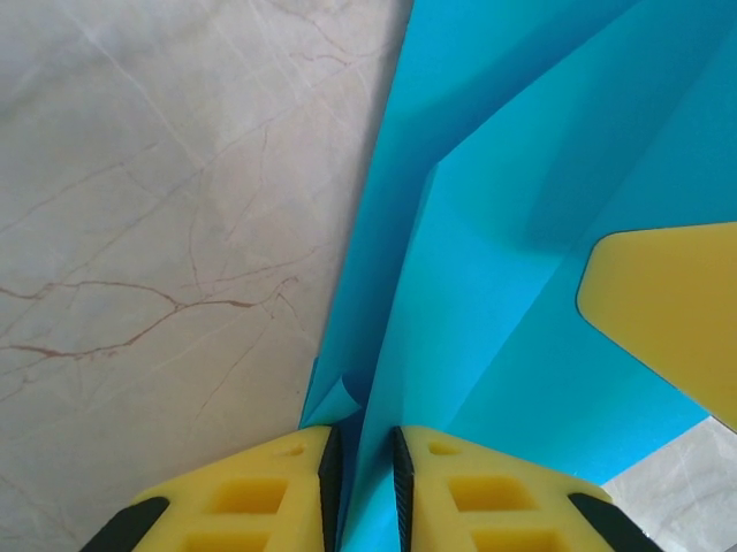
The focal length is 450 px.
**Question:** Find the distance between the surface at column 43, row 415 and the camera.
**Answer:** 2.6 inches.

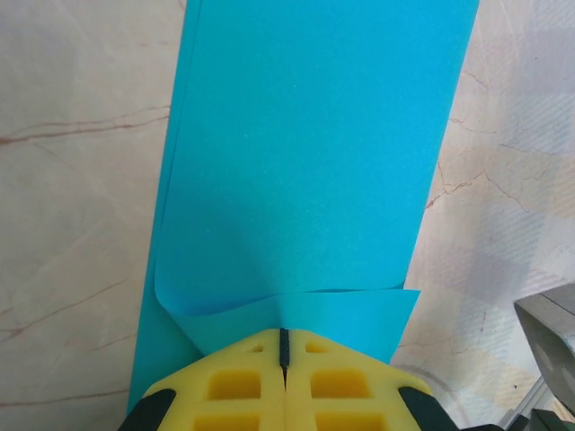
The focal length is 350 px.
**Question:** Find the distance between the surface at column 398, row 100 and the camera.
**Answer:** 4.1 inches.

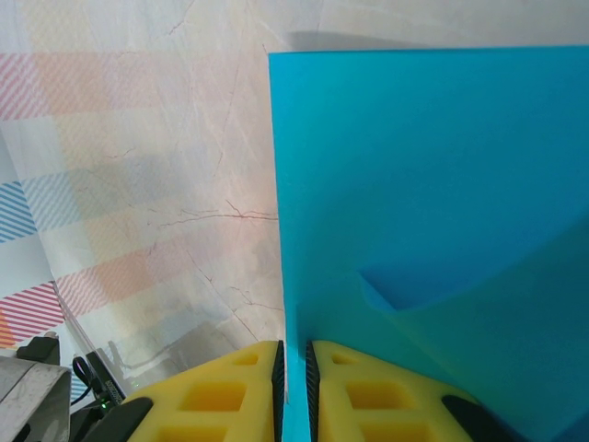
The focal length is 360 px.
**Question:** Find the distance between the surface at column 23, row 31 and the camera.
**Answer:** 8.8 inches.

